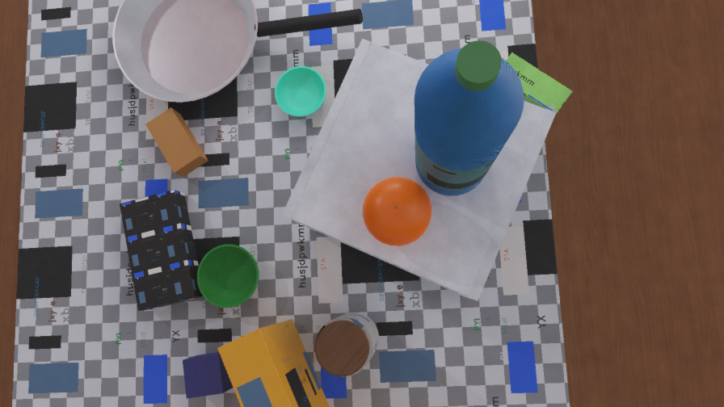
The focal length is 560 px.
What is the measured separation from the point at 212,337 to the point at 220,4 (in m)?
0.545

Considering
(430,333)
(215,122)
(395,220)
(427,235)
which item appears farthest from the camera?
(215,122)

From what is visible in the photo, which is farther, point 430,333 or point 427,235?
point 430,333

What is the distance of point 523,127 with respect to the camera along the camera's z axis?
0.683 meters

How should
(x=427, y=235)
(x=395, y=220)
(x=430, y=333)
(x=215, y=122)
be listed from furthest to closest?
(x=215, y=122), (x=430, y=333), (x=427, y=235), (x=395, y=220)

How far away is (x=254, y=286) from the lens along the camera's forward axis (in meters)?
0.841

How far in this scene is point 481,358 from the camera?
82.8 cm

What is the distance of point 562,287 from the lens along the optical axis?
5.482ft

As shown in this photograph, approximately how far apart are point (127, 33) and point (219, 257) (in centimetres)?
40.3

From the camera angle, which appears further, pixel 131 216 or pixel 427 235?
pixel 131 216

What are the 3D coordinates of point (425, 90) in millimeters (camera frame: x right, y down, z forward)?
(50, -90, 444)

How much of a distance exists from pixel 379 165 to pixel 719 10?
5.256 feet

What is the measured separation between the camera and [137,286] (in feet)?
2.794

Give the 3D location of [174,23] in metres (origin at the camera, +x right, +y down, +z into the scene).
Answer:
(-0.316, -0.304, 0.947)

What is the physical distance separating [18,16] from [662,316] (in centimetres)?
232.2

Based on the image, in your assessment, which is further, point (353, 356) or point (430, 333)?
point (430, 333)

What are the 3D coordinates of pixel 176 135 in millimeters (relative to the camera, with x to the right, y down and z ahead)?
(-291, -107, 886)

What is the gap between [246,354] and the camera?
2.235 feet

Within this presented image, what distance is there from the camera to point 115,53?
35.63 inches

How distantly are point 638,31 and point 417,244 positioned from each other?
146.2 centimetres

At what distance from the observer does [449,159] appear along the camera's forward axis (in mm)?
489

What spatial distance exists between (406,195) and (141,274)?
1.527ft

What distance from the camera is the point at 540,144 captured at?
67.8 centimetres
